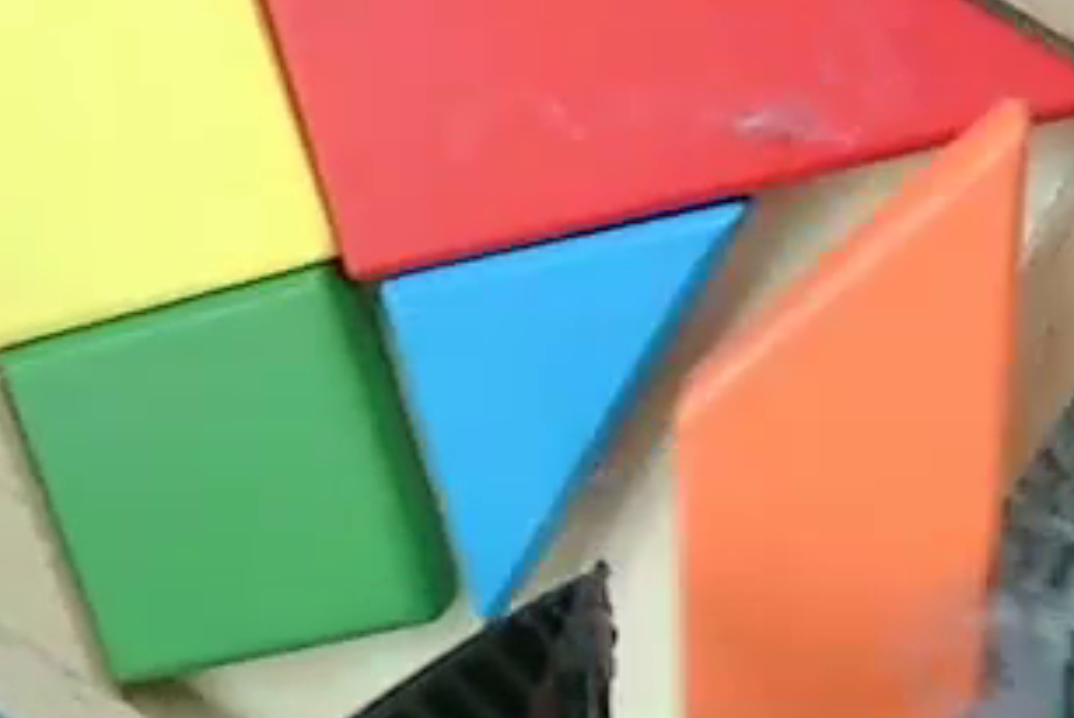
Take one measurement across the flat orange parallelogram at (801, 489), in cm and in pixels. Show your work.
Physical span ~ 2.4 cm
Edges: (679, 482), (1001, 502)
Apparent span = sqrt((1001 - 679)**2 + (502 - 482)**2) = 323 px
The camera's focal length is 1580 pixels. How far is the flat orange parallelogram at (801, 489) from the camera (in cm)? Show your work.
Distance from the camera = focal length * physical span / apparent span = 1580 * 2.4 / 323 = 11.7 cm
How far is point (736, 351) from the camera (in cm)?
11.9
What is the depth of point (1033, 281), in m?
0.13
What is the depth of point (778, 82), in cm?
13.0
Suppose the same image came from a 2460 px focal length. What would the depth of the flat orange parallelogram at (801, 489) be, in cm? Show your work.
Distance from the camera = focal length * physical span / apparent span = 2460 * 2.4 / 323 = 18.3 cm
